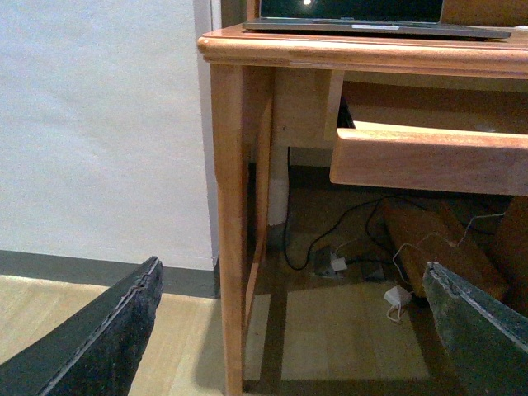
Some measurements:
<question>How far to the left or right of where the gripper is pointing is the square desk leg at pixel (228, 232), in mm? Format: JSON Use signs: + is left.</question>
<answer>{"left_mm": 58}</answer>
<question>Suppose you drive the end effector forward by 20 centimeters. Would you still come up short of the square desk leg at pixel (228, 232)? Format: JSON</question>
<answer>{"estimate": true}</answer>
